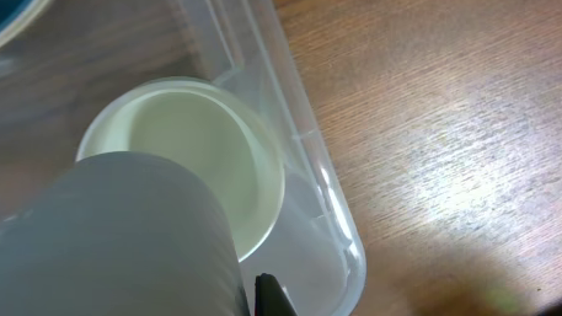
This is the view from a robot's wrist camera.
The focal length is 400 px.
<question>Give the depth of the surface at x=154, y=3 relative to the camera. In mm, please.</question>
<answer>236 mm.</answer>
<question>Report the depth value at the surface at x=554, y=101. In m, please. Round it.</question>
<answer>Roughly 0.31 m.</answer>
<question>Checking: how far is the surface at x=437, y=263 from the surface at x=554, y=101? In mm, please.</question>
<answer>About 149 mm apart.</answer>
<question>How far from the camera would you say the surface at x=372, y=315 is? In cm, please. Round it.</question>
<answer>Approximately 32 cm.</answer>
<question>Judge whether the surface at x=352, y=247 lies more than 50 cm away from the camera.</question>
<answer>No.</answer>
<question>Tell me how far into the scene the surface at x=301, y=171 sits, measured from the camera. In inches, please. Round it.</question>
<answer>The depth is 11 in.</answer>
